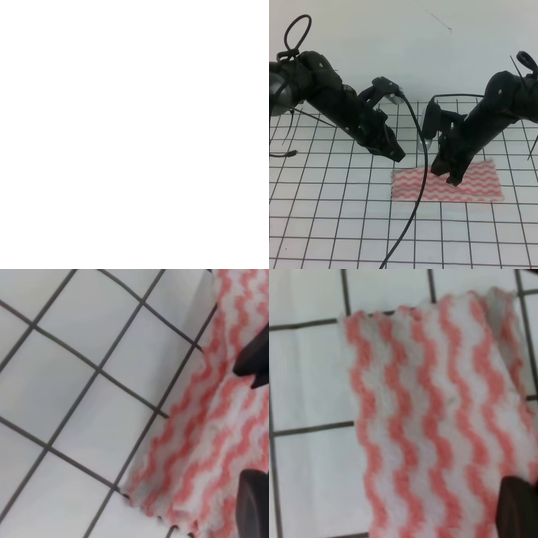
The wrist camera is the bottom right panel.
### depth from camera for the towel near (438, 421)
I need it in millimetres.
Depth: 150 millimetres.

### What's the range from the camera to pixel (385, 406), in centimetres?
It's roughly 14.8 centimetres from the lens.

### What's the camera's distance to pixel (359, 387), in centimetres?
The camera is 14.8 centimetres from pixel (359, 387).

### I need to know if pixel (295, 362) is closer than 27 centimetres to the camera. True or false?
True.

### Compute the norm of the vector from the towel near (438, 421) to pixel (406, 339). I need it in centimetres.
Somewhere around 4.0 centimetres.

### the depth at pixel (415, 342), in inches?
Around 6.2 inches.

